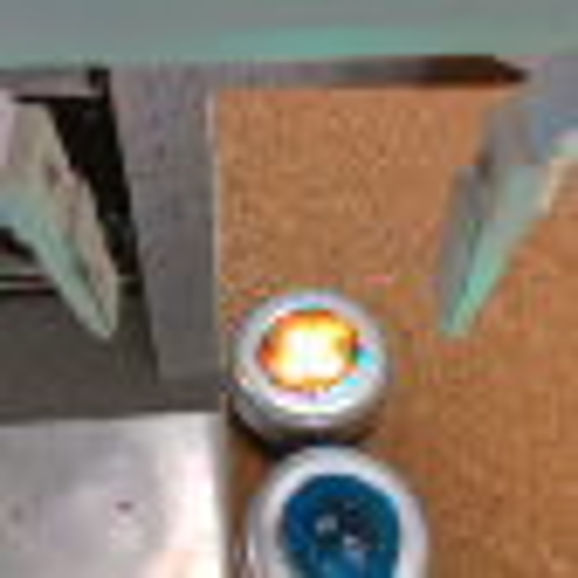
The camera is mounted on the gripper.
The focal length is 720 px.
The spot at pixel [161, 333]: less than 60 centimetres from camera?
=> no
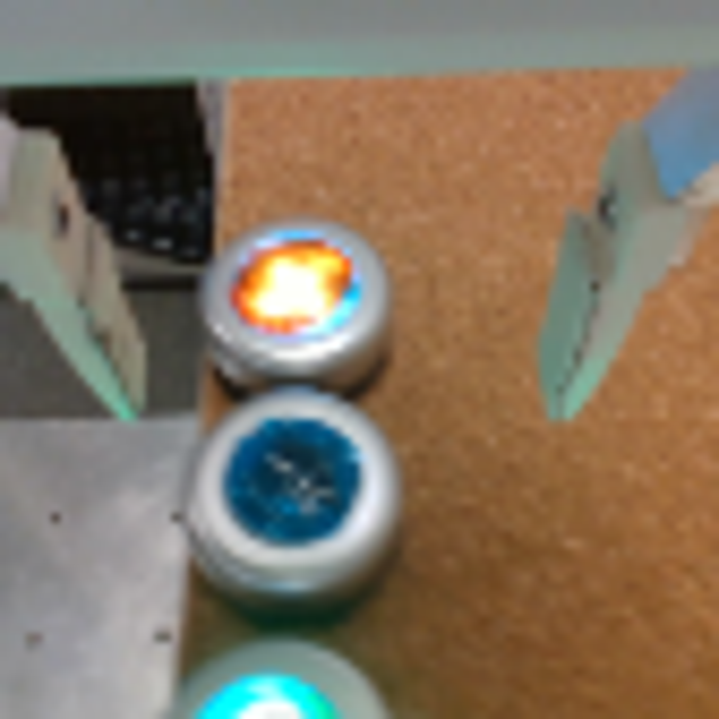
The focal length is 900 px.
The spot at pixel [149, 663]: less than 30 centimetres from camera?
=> no
